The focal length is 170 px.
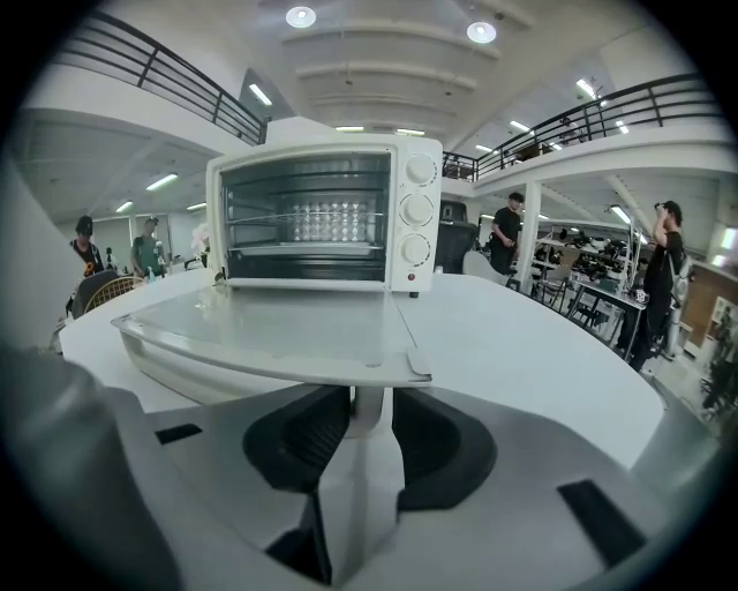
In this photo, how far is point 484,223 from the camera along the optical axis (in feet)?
19.804

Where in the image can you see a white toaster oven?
(329, 219)

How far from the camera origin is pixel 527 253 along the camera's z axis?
2.852 meters

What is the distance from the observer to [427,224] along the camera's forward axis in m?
0.254

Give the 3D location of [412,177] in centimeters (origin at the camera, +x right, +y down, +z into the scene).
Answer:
(6.3, -17.5, 22.7)

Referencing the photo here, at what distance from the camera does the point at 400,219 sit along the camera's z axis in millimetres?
253

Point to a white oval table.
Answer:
(519, 335)

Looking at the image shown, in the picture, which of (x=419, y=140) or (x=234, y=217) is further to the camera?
(x=234, y=217)

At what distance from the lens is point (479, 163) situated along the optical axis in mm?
4195

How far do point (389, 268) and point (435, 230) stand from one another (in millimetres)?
97

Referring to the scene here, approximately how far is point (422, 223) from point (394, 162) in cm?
10.3

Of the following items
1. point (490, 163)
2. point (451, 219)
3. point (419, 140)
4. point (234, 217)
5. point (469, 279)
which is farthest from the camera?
point (490, 163)

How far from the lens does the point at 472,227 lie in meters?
1.162

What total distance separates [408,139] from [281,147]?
20.0 cm

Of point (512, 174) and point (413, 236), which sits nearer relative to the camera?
point (413, 236)

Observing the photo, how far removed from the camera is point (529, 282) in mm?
3065

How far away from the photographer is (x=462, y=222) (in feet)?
3.823

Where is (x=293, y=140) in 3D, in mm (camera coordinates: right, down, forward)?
(-120, -244, 208)

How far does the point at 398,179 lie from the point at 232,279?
0.346m
